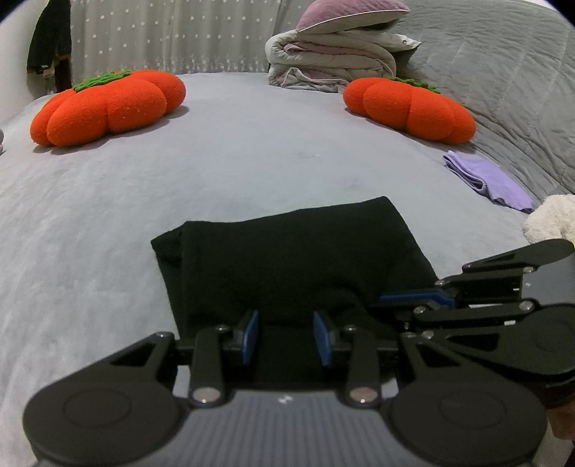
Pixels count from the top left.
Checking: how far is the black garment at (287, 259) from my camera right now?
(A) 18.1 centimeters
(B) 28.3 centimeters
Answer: A
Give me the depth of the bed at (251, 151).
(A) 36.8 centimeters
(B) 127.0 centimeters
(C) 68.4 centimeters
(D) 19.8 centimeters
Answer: A
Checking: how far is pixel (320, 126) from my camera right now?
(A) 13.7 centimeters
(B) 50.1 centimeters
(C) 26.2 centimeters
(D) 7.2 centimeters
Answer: B
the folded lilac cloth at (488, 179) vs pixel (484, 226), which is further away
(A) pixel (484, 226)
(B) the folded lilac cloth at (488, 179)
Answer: B
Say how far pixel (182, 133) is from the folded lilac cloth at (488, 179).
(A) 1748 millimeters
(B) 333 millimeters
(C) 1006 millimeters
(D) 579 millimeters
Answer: D
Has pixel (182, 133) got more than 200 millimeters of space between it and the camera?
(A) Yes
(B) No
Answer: A
